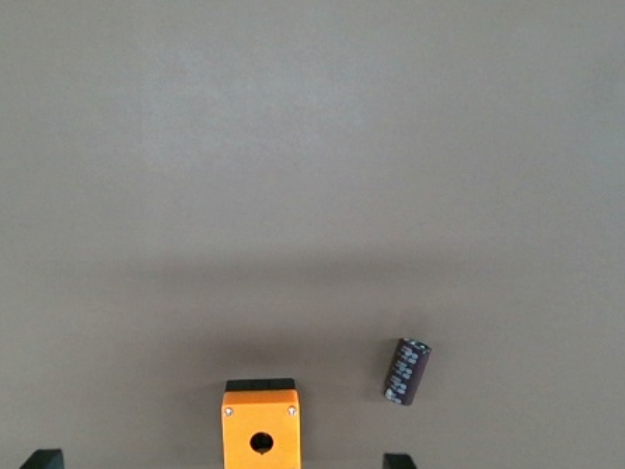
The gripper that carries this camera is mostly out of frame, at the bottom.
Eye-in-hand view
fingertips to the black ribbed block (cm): 40.2
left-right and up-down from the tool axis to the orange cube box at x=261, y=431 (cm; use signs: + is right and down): 1.1, 13.0
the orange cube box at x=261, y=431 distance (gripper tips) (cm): 35.3
